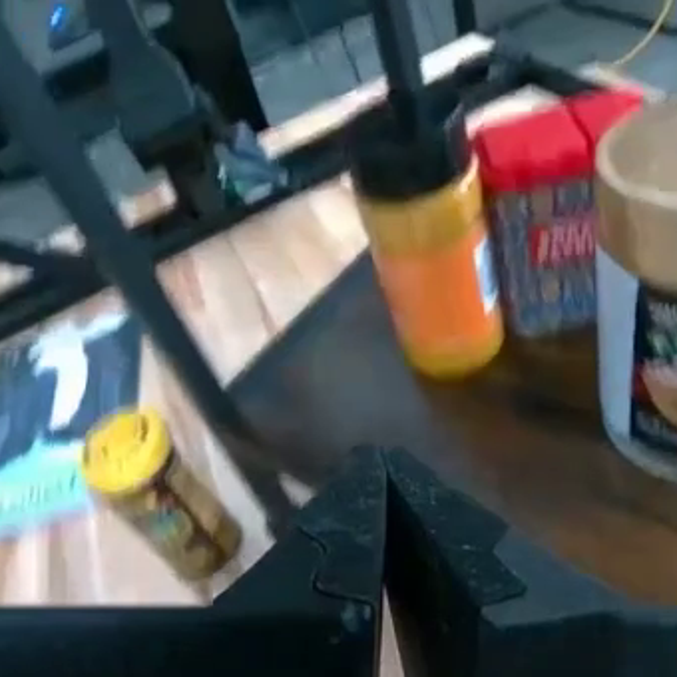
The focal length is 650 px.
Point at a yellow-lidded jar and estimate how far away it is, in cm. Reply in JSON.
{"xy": [156, 494], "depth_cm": 32.8}
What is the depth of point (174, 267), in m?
0.66
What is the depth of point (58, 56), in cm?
87.3
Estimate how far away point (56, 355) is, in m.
0.60
